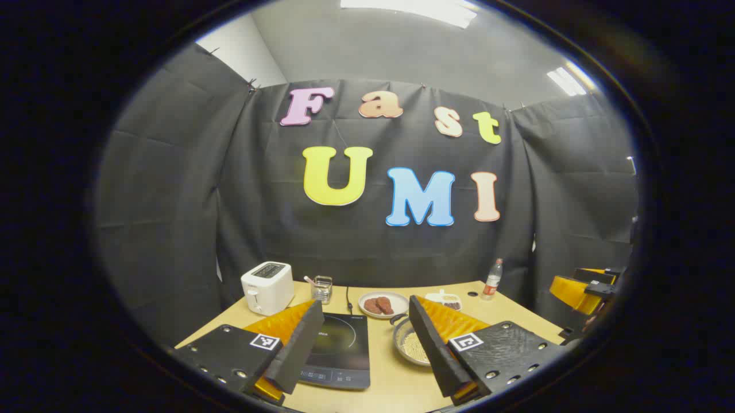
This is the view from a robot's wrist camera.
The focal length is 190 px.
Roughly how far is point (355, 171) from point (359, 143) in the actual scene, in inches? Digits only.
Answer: 7.1
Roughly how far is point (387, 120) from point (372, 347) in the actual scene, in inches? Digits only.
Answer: 45.3
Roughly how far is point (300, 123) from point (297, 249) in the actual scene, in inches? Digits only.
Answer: 31.1
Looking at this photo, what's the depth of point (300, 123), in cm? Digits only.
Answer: 88.1
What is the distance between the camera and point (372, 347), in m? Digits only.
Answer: 0.403
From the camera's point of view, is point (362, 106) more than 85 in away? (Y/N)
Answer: N
